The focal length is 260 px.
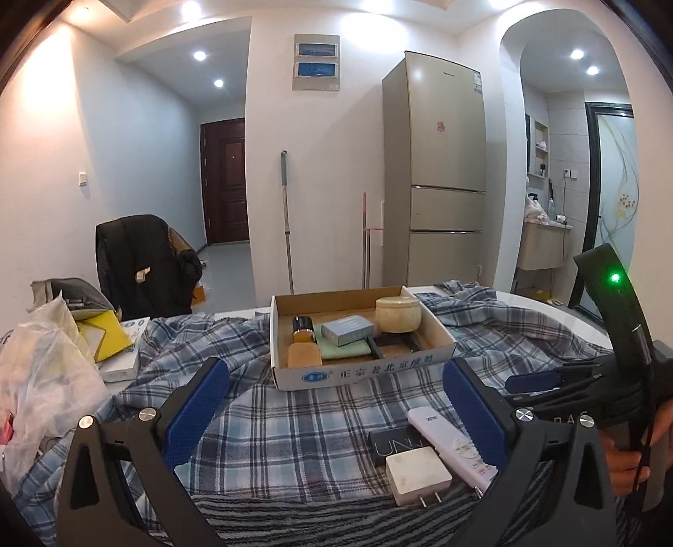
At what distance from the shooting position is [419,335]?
1.245 ft

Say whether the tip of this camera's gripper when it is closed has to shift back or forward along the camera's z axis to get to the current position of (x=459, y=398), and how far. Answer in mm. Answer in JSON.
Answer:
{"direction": "back", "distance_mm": 44}

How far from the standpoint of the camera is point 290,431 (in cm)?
23.7

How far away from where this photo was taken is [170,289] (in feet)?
4.001

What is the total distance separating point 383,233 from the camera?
1795 millimetres

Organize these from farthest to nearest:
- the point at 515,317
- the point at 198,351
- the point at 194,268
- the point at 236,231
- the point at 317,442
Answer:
the point at 236,231, the point at 194,268, the point at 515,317, the point at 198,351, the point at 317,442

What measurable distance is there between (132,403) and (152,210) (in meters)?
2.831

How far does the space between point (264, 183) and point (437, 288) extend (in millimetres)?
1393

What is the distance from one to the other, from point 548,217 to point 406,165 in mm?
1353

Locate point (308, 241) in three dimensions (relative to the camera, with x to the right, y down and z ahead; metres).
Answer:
(-0.193, -0.295, 1.759)

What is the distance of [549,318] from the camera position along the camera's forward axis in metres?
0.328

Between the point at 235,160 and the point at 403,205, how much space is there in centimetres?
343.3

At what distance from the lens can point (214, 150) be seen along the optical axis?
354.7 cm

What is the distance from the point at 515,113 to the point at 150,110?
3.405 metres

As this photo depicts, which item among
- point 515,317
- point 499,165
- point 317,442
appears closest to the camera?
point 317,442

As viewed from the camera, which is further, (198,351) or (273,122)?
(273,122)

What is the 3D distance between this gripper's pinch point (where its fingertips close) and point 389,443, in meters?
0.143

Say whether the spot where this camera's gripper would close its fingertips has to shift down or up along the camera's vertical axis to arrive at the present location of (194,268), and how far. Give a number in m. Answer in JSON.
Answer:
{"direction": "up", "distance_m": 0.122}

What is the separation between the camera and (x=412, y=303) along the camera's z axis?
36.8 centimetres

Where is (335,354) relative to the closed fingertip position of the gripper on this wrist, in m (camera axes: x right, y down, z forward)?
(0.000, 0.059, 0.210)

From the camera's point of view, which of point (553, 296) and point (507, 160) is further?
point (553, 296)

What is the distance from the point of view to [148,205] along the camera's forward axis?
209.8 centimetres

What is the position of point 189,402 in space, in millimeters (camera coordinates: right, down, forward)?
(-50, 41, 72)

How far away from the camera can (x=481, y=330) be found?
405 millimetres

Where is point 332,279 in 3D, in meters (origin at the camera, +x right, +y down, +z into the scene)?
(-0.027, -0.037, 1.886)

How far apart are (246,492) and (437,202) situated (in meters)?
1.457

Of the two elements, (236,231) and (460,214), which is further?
(236,231)
